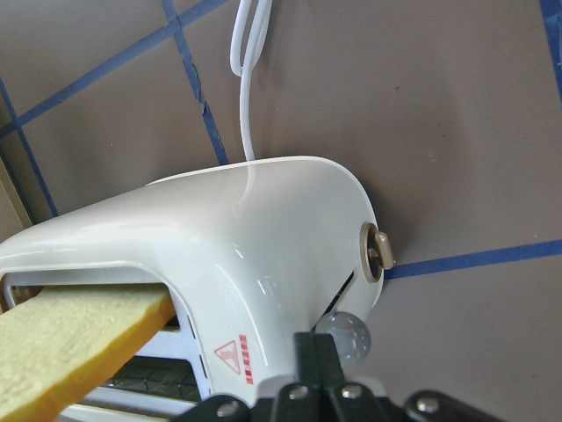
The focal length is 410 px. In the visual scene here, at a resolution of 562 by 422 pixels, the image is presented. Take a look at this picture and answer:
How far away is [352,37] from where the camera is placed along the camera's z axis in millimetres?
275

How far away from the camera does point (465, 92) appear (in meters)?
0.26

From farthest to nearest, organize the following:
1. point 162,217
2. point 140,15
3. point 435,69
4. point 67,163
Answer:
point 67,163 → point 140,15 → point 435,69 → point 162,217

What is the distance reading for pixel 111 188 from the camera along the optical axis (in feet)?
1.35

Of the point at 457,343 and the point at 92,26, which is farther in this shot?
the point at 92,26

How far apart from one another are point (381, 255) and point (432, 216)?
56 millimetres

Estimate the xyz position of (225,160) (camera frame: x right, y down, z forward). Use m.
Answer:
(-0.049, -0.043, 0.345)

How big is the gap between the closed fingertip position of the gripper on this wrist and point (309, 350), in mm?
21

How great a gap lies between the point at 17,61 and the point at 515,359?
0.53 metres

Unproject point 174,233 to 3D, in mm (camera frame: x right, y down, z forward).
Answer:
(-48, 10, 182)

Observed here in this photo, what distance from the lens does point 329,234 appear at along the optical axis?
0.740ft

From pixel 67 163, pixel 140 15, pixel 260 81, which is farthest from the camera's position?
pixel 67 163

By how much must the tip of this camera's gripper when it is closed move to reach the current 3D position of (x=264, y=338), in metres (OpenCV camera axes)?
(-0.019, -0.005, 0.011)

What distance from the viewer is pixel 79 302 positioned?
22.0 cm

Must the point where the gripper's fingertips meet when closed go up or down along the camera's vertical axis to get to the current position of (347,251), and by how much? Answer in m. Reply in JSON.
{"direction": "up", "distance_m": 0.035}

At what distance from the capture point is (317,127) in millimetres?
303

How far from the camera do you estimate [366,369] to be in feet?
1.13

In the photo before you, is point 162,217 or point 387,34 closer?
point 162,217

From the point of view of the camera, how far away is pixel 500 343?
0.952 feet

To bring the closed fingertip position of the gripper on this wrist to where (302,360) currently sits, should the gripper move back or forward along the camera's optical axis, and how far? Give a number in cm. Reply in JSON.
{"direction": "back", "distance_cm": 2.5}

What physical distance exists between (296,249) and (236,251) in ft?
0.11

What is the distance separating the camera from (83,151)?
0.41m

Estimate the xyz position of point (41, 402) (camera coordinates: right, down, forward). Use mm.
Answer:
(-90, 72, 152)

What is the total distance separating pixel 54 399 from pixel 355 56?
0.836ft

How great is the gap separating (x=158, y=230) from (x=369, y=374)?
24.1cm

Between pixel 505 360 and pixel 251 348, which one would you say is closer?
pixel 251 348

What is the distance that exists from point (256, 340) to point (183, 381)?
0.08 metres
